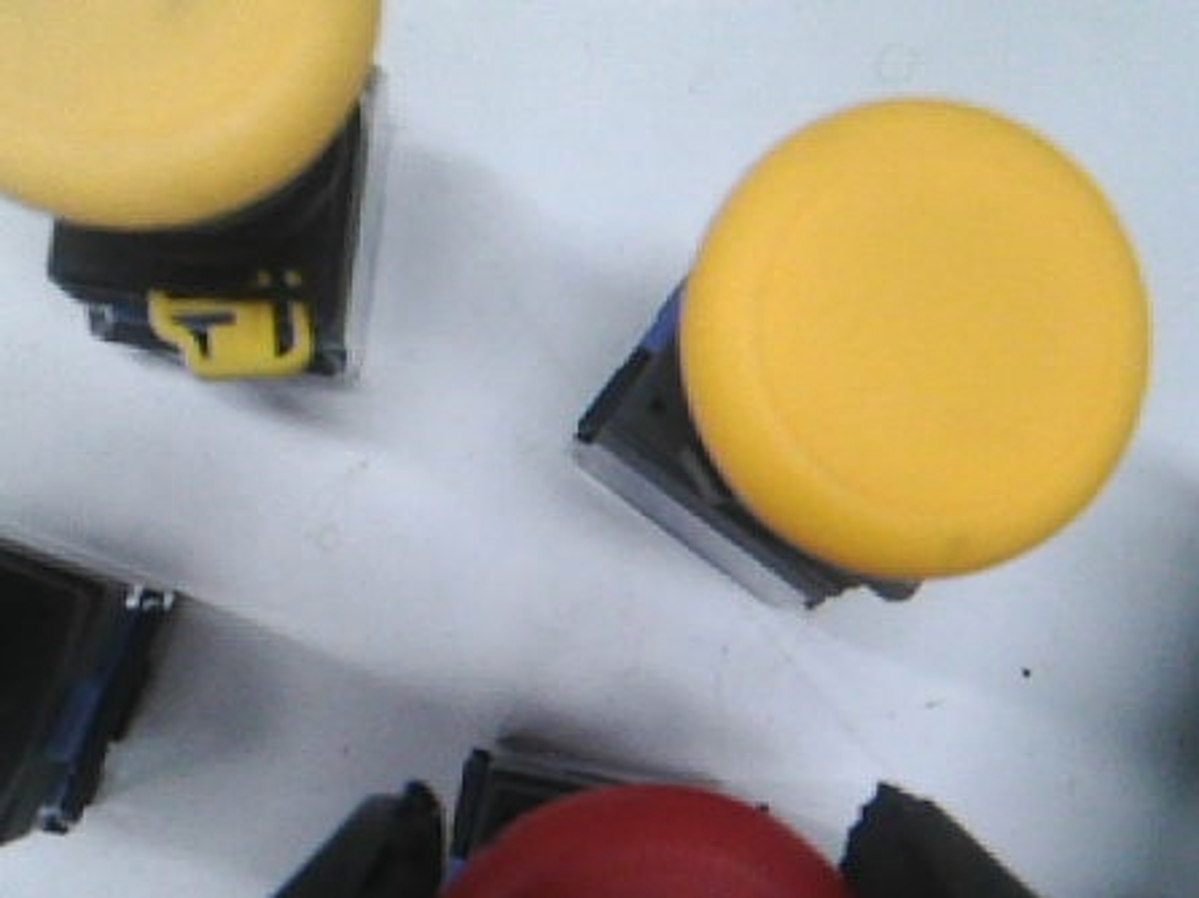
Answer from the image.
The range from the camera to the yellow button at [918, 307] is 10.3cm.
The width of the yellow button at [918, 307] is 3.8cm.
